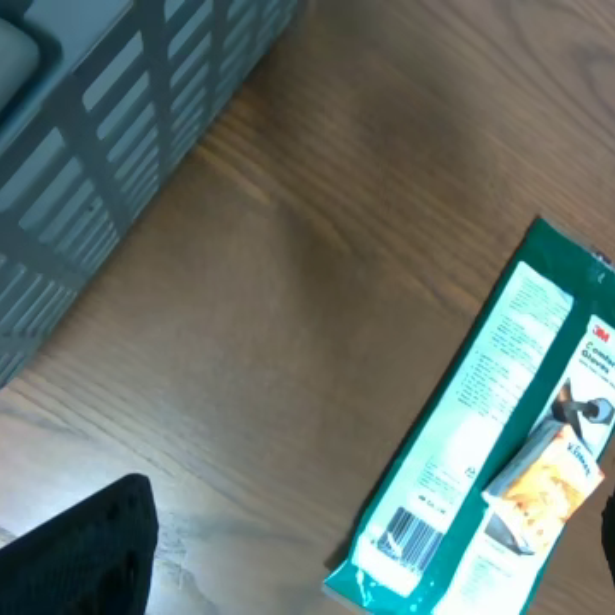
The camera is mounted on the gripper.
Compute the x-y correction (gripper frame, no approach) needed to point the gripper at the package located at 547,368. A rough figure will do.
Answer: right by 0.12 meters, then down by 0.14 meters
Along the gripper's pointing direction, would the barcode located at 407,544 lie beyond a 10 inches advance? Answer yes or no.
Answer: no
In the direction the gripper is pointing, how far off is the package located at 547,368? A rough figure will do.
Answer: 0.27 meters
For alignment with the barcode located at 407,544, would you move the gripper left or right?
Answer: right
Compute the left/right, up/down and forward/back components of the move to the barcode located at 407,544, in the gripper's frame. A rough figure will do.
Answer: right by 0.02 meters, then down by 0.22 meters, then forward by 0.18 meters
